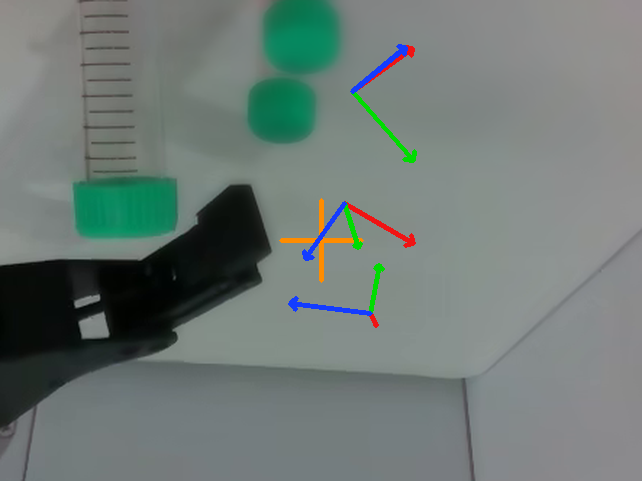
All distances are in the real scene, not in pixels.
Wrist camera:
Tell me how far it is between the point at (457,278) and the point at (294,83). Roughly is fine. Approx. 15 in
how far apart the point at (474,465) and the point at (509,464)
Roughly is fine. Approx. 3 in
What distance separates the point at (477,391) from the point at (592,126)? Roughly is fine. Approx. 15 in
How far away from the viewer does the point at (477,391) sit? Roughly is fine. Approx. 31 in
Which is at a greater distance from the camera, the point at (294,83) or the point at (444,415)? The point at (444,415)
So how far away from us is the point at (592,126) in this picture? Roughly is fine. Approx. 18 in
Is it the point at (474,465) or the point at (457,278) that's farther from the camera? The point at (474,465)
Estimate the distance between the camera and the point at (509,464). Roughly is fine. Approx. 28 in
